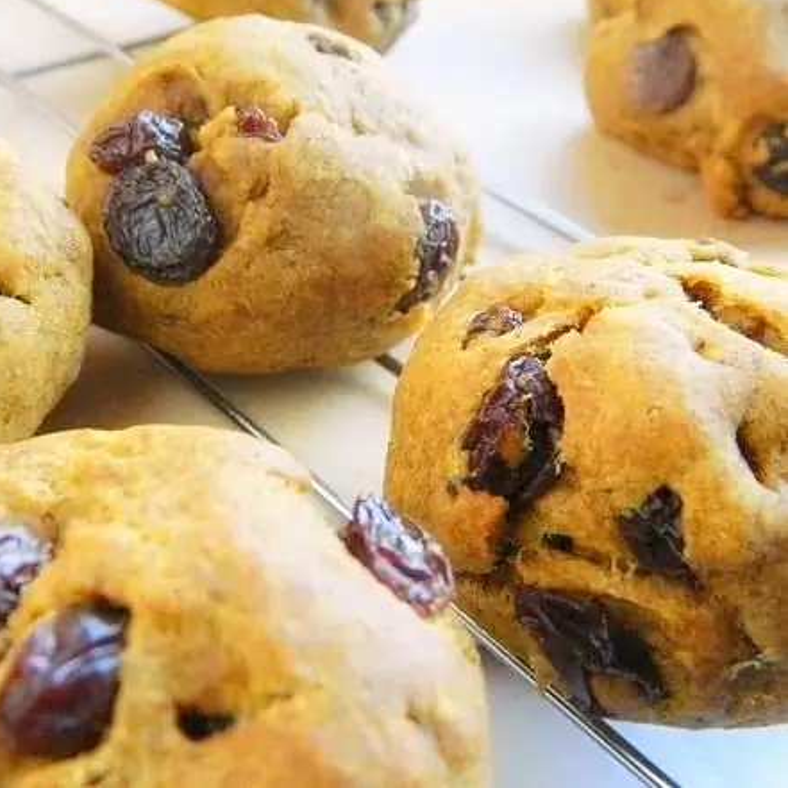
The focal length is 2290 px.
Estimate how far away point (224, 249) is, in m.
0.26
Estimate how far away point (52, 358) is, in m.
0.25
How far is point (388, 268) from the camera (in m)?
0.26
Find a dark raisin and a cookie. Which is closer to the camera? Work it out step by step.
Dark raisin: at (63, 685), depth ≈ 18.2 cm
Cookie: at (268, 199), depth ≈ 26.0 cm
Comparison: 18.2 < 26.0
Closer: dark raisin
